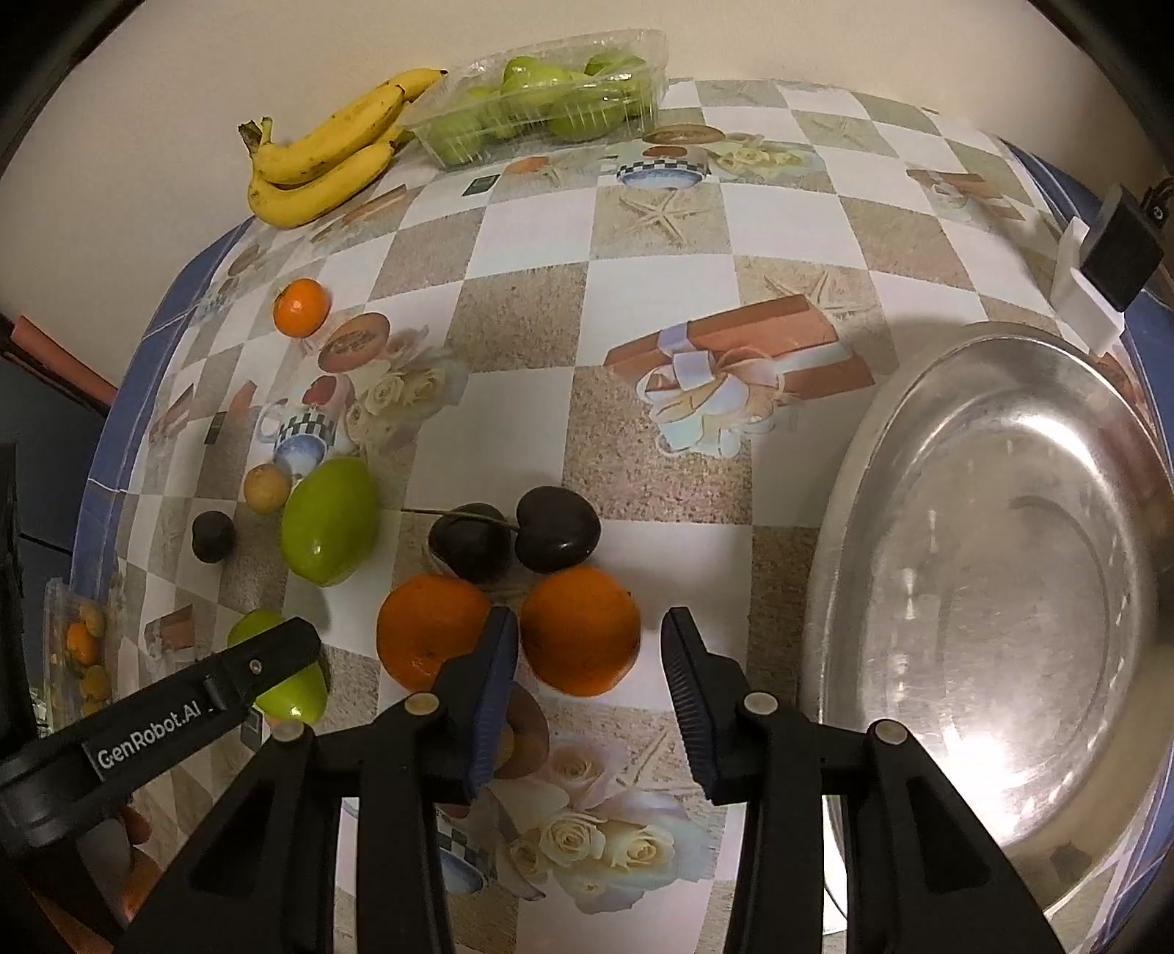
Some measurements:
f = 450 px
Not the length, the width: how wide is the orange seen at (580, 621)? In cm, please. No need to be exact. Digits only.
4
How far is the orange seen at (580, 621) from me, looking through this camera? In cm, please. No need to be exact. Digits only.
11
